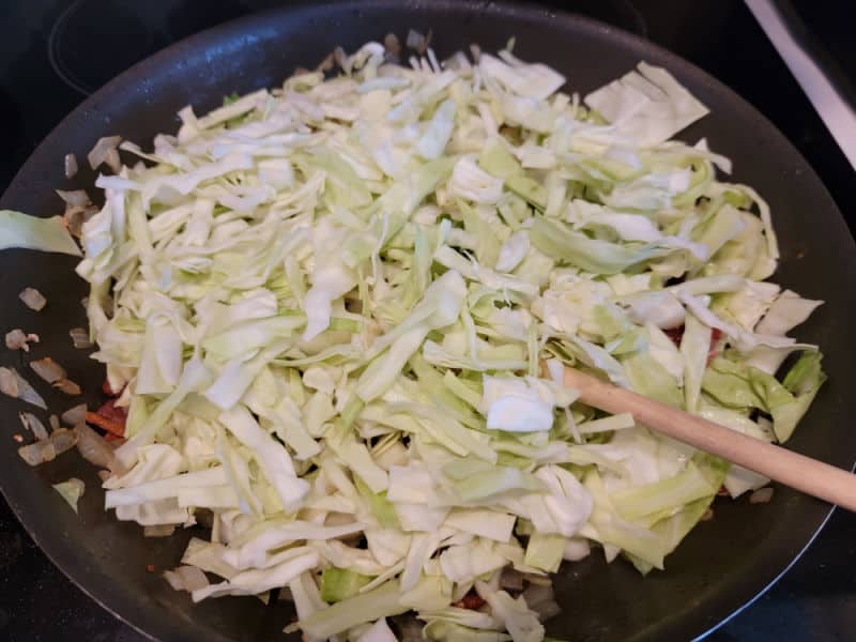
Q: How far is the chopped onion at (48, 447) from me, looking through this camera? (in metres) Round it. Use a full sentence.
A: From where the picture was taken, the chopped onion at (48, 447) is about 0.36 m away.
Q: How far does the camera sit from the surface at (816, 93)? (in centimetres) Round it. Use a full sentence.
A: The range from the camera to the surface at (816, 93) is 47 cm.
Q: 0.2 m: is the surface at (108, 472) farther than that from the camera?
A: yes
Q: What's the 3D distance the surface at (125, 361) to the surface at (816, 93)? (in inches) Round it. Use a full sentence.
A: A string stretched from the surface at (125, 361) to the surface at (816, 93) would measure 13 in.
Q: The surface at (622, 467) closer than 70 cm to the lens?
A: yes
